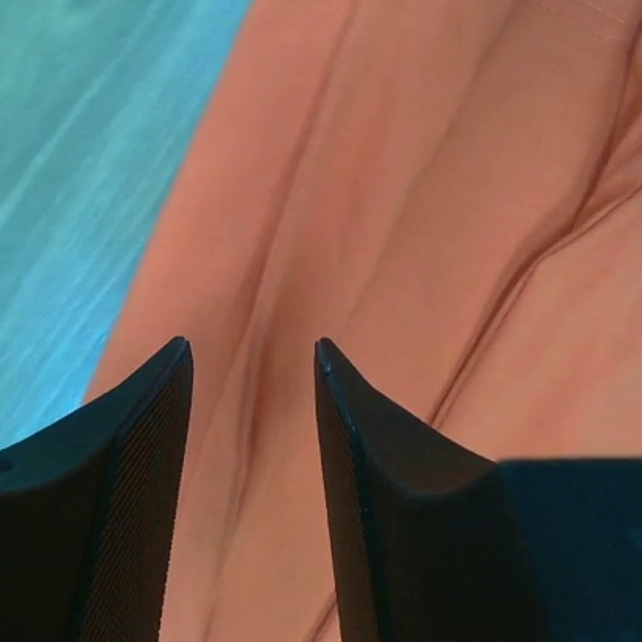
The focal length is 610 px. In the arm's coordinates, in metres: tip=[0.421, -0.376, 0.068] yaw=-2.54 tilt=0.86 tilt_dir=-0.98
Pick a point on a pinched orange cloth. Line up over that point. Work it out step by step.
Pinched orange cloth: pixel (477, 162)
Where the gripper would land: (255, 323)
Offset right in the image: about 0.069 m
Offset up in the image: about 0.050 m
Image right, in the arm's axes = (cos(yaw), sin(yaw)) = (cos(-2.54), sin(-2.54)) = (-0.824, -0.566)
Image up, in the arm's axes = (-sin(yaw), cos(yaw)) = (0.566, -0.824)
Move = offset right * image right + offset up * image up = 0.069 * (-0.824, -0.566) + 0.050 * (0.566, -0.824) = (-0.029, -0.080) m
Goal = tip + move = (0.421, -0.376) + (-0.029, -0.080) = (0.392, -0.456) m
Distance to move = sqrt((-0.029)^2 + (-0.080)^2) = 0.085 m
Lined up already (within 0.02 m)? 0.085 >= 0.02, so no
